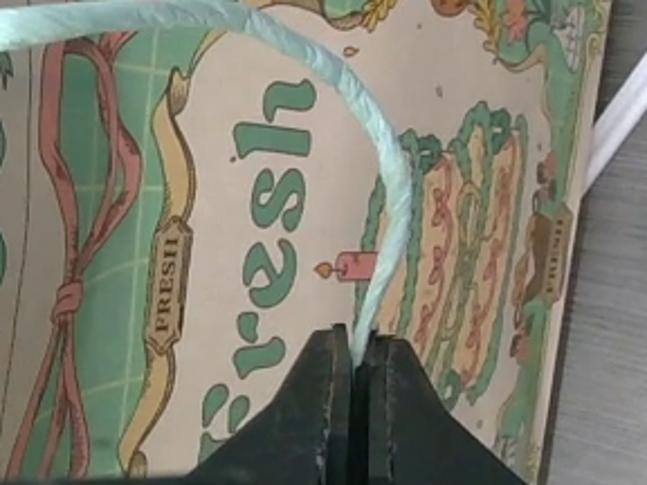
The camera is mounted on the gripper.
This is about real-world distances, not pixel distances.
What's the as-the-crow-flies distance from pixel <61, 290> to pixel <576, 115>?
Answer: 213 millimeters
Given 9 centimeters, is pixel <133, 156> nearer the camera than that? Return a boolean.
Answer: false
